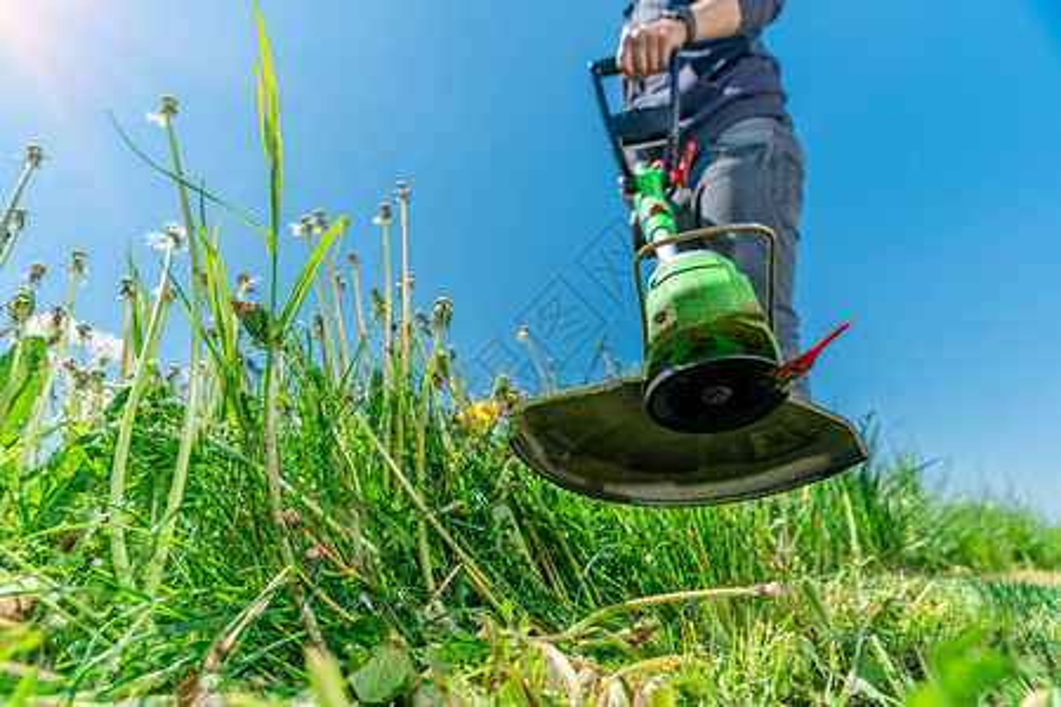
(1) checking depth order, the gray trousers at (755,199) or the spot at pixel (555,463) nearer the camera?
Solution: spot at pixel (555,463)
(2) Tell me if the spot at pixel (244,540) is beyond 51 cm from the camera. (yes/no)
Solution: yes
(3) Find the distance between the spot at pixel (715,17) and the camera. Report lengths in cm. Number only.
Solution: 132.8
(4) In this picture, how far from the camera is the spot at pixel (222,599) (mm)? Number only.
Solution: 620
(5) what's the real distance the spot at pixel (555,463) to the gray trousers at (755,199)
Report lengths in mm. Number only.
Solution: 802
